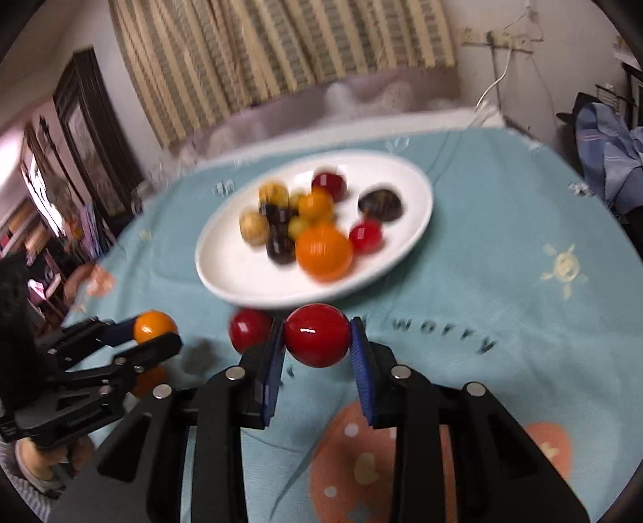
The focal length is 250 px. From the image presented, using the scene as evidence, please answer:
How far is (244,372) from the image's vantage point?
0.077m

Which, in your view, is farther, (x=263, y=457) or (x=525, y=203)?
(x=525, y=203)

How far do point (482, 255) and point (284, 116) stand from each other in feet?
3.510

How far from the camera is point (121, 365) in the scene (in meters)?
0.105

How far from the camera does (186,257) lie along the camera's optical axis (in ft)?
1.059

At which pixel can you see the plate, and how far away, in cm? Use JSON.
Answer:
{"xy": [224, 264], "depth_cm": 26.1}

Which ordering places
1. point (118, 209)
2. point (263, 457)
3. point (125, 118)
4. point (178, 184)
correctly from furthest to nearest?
point (118, 209), point (125, 118), point (178, 184), point (263, 457)

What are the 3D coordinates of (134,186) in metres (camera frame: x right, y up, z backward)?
(-1.192, 0.478, -1.237)

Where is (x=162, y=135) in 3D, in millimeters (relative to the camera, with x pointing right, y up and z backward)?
(-864, 683, -1046)

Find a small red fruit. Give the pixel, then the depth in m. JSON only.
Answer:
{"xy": [317, 336], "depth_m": 0.110}

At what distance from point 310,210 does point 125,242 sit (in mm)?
484

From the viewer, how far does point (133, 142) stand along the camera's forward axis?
116.8 cm

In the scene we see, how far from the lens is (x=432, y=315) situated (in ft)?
0.531

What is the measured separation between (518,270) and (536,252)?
0.086ft

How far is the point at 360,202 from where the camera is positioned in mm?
244

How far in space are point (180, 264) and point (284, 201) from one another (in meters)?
0.171

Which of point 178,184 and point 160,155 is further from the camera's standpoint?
point 160,155

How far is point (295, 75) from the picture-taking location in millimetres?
737

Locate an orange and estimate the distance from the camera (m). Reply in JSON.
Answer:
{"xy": [323, 250], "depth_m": 0.188}

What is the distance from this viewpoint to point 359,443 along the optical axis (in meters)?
0.116
